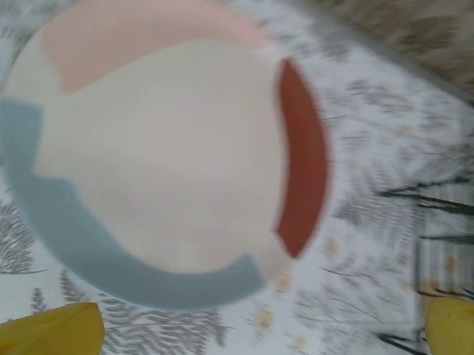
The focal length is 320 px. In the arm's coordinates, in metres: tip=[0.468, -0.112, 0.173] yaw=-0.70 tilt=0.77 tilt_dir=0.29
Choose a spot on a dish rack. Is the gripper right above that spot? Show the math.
Dish rack: pixel (465, 247)
Where the gripper would land: (160, 279)
Gap right in the picture: about 0.377 m
Gap up in the picture: about 0.022 m
Picture right, in the arm's axes = (cos(yaw), sin(yaw)) = (cos(-0.70), sin(-0.70)) = (0.765, -0.644)
Picture up, in the arm's axes = (-sin(yaw), cos(yaw)) = (0.644, 0.765)
Move = gap right * picture right + gap up * picture up = 0.377 * (0.765, -0.644) + 0.022 * (0.644, 0.765) = (0.303, -0.226) m
Goal = tip + move = (0.468, -0.112) + (0.303, -0.226) = (0.771, -0.338) m
Length of the move = sqrt(0.303^2 + (-0.226)^2) = 0.378 m
Lined up (within 0.02 m)? 0.378 >= 0.02, so no
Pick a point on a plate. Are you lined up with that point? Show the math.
Plate: pixel (164, 153)
Where the gripper would land: (160, 279)
Gap right in the picture: about 0.001 m
Gap up in the picture: about 0.095 m
Picture right, in the arm's axes = (cos(yaw), sin(yaw)) = (cos(-0.70), sin(-0.70)) = (0.765, -0.644)
Picture up, in the arm's axes = (-sin(yaw), cos(yaw)) = (0.644, 0.765)
Move = gap right * picture right + gap up * picture up = 0.001 * (0.765, -0.644) + 0.095 * (0.644, 0.765) = (0.062, 0.072) m
Goal = tip + move = (0.468, -0.112) + (0.062, 0.072) = (0.530, -0.040) m
Length of the move = sqrt(0.062^2 + 0.072^2) = 0.095 m
Lined up (within 0.02 m)? 0.095 >= 0.02, so no
